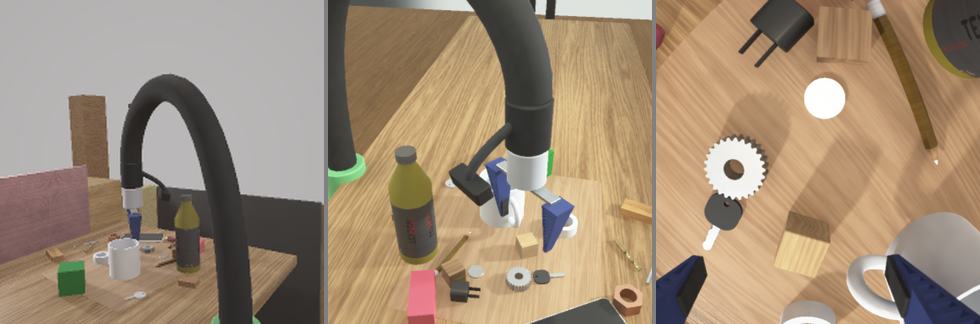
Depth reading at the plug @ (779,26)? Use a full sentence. Relative to the camera, the plug @ (779,26) sits at a depth of 0.131m.
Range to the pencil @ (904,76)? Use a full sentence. From the lens, the pencil @ (904,76) is about 0.152m away.
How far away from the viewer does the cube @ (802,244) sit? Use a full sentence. In camera coordinates, the cube @ (802,244) has a depth of 0.158m.
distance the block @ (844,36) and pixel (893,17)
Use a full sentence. The segment joining the block @ (844,36) and pixel (893,17) has a length of 0.048m.
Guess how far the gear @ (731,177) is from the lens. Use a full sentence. The camera sees the gear @ (731,177) at a depth of 0.165m.
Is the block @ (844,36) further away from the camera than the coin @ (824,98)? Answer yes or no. no
